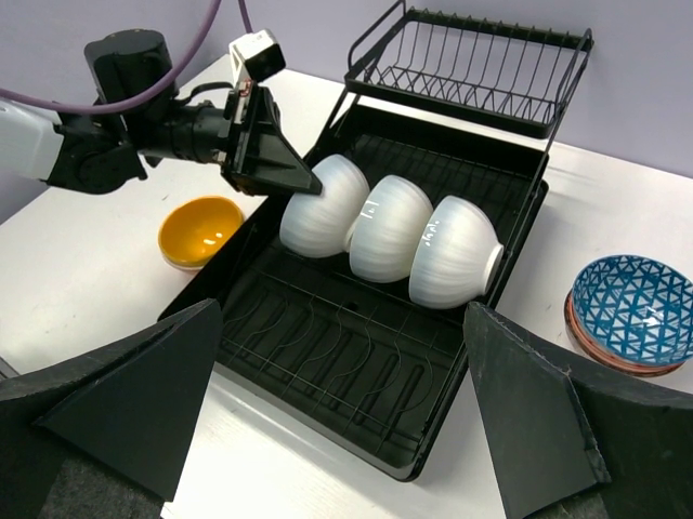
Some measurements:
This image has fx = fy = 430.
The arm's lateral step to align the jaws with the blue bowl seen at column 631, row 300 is 30 centimetres to the right.
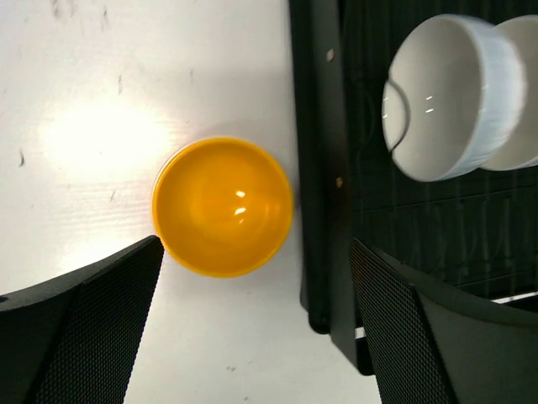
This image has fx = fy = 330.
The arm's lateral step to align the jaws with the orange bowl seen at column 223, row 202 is 4 centimetres to the left.
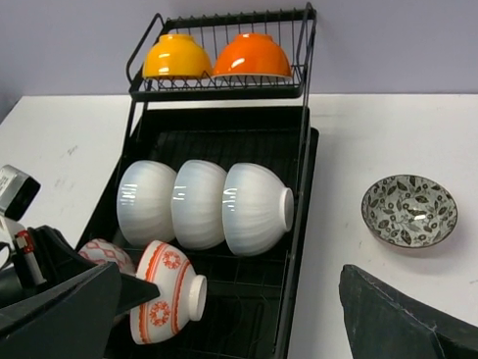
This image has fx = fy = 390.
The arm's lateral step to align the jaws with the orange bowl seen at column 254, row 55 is 2 centimetres to the right.
